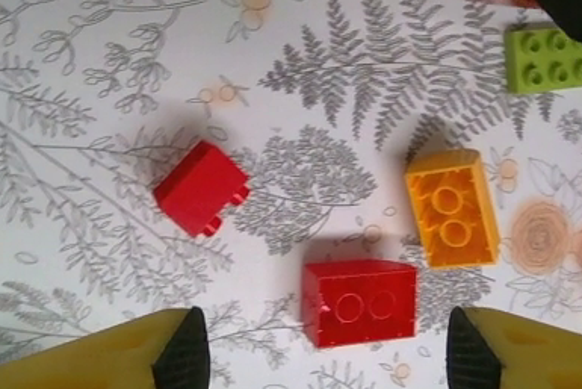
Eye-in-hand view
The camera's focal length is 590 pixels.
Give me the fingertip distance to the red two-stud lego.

Close to 16.8 centimetres.

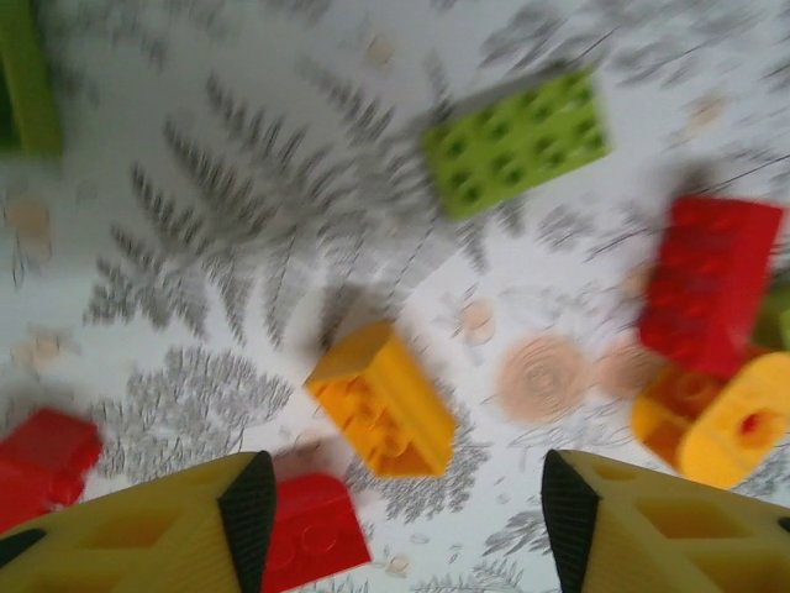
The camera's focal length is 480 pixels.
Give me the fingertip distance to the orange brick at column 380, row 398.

Close to 5.5 centimetres.

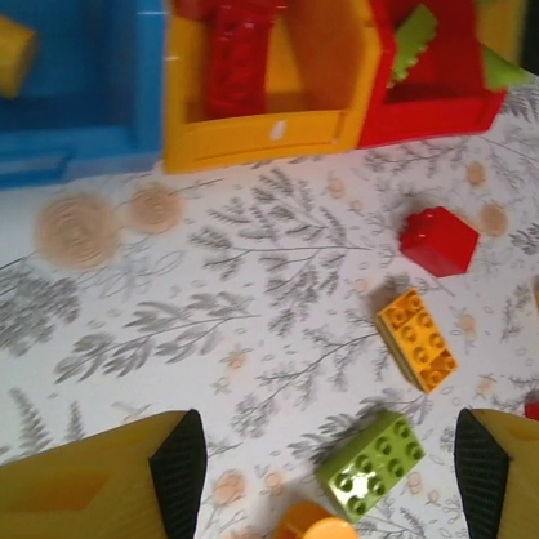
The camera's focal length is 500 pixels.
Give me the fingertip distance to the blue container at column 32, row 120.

Close to 24.9 centimetres.

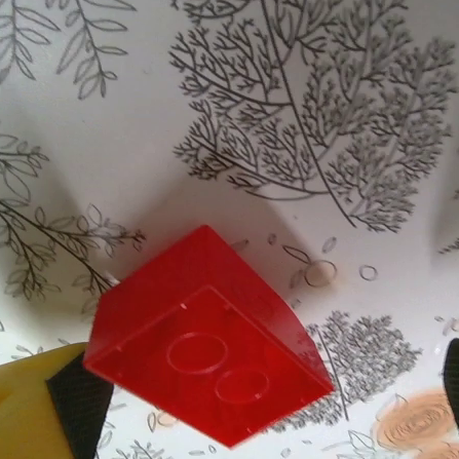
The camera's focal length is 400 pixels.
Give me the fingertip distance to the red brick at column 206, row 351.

Close to 1.9 centimetres.

